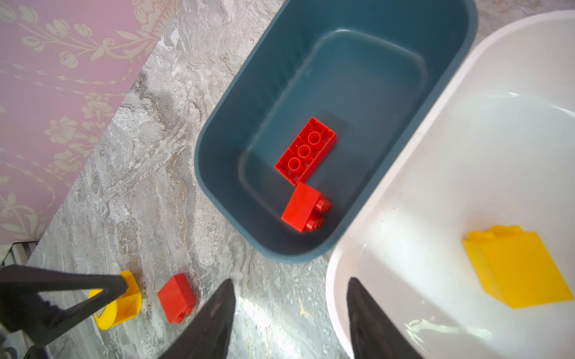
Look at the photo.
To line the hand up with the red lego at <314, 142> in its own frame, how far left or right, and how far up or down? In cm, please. 2.9 cm right and 2.0 cm up
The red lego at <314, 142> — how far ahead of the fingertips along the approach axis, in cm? 14.2 cm
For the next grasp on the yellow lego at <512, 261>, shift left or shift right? Right
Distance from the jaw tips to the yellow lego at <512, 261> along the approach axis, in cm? 3.1 cm
